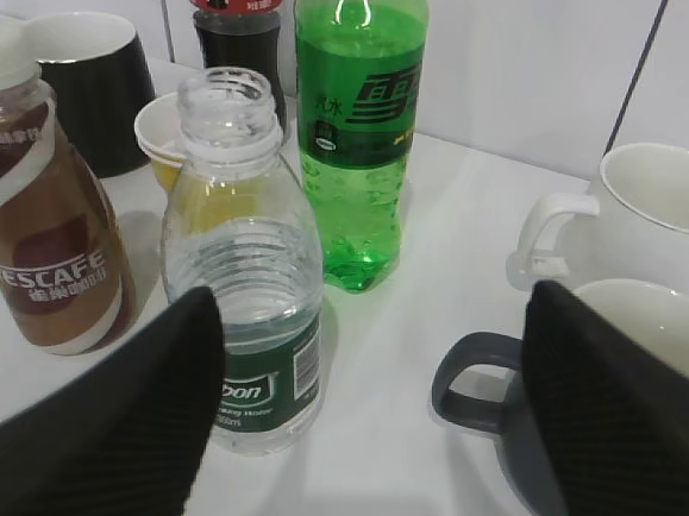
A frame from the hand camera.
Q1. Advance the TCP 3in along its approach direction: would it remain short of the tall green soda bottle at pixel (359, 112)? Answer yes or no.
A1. yes

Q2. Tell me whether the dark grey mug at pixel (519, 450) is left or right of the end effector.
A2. Right, that's it.

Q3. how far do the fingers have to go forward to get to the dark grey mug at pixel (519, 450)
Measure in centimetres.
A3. About 7.6cm, forward only.

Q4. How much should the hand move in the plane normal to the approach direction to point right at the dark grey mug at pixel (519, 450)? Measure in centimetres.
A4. Shift 5.9cm to the right and 11.5cm down.

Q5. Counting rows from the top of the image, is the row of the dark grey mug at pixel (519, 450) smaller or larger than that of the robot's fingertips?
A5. The row number is larger for the dark grey mug at pixel (519, 450).

